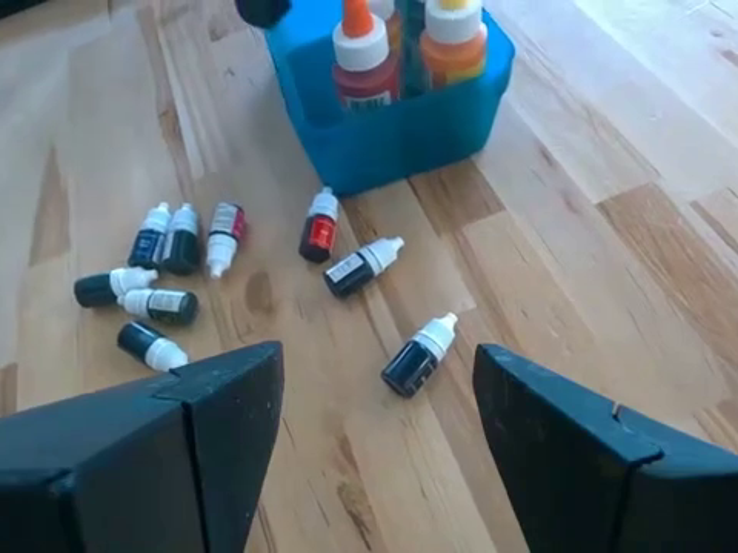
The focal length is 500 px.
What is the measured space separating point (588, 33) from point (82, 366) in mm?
405

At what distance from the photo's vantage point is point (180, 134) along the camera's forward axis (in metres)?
0.371

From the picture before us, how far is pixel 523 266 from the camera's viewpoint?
0.279m

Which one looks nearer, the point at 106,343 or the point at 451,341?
the point at 451,341

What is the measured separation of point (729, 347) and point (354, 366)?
17.9 centimetres

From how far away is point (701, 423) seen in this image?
0.230 meters

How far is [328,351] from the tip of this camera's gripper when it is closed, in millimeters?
162

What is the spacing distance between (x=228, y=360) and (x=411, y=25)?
246 millimetres

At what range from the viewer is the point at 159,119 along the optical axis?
383 mm

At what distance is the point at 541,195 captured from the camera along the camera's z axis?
11.84 inches

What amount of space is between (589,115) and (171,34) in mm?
357

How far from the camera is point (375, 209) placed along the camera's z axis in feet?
1.021

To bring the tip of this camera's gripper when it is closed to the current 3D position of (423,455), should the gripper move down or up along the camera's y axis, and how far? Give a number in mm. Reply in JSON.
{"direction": "down", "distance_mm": 65}

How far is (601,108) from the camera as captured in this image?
329 mm

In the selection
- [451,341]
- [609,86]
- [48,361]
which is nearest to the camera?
[451,341]

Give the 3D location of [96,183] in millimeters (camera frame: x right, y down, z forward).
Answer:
(-203, -69, 357)

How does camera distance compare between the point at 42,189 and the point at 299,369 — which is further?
the point at 42,189

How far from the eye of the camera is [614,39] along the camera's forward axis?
359 millimetres

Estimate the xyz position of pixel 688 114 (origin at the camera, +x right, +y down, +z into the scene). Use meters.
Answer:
(0.195, -0.100, 0.317)

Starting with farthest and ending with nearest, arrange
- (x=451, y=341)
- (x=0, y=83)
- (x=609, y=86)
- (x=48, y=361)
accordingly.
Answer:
(x=0, y=83) → (x=609, y=86) → (x=48, y=361) → (x=451, y=341)

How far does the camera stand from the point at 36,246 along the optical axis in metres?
0.334

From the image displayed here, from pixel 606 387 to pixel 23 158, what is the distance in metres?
0.440

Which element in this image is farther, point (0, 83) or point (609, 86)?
point (0, 83)

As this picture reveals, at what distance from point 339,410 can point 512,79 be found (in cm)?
25.6

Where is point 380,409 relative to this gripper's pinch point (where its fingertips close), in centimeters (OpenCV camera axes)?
(0.2, 4.7, 13.9)

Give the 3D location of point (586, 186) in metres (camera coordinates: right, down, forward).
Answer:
(0.127, -0.053, 0.300)

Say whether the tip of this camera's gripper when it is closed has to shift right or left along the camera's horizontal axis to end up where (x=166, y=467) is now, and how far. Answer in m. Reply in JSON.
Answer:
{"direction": "left", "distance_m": 0.025}
